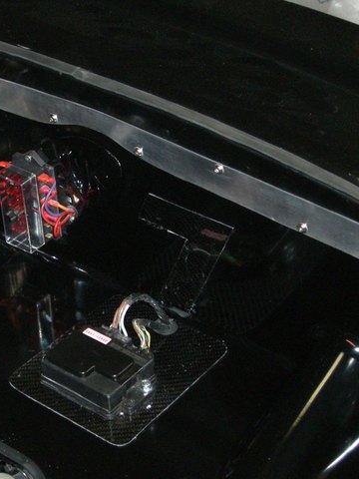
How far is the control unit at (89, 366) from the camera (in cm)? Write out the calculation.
Endpoints: (51, 345), (136, 394)
Actual size ≈ 9.6 cm
Size in pixels = √((136 − 51)² + (394 − 345)²) = 98 px
Focal length ≈ 1450 px
Depth = focal length × actual size / size in pixels = 1450 × 9.6 / 98 = 142.0 cm
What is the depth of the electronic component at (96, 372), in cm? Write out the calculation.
Endpoints: (53, 343), (135, 391)
Actual size ≈ 9.4 cm
Size in pixels = √((135 − 53)² + (391 − 343)²) = 95 px
Depth = focal length × actual size / size in pixels = 1450 × 9.4 / 95 = 143.5 cm
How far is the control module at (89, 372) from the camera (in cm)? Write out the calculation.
Endpoints: (53, 344), (132, 390)
Actual size ≈ 9.1 cm
Size in pixels = √((132 − 53)² + (390 − 344)²) = 91 px
Depth = focal length × actual size / size in pixels = 1450 × 9.1 / 91 = 145.0 cm
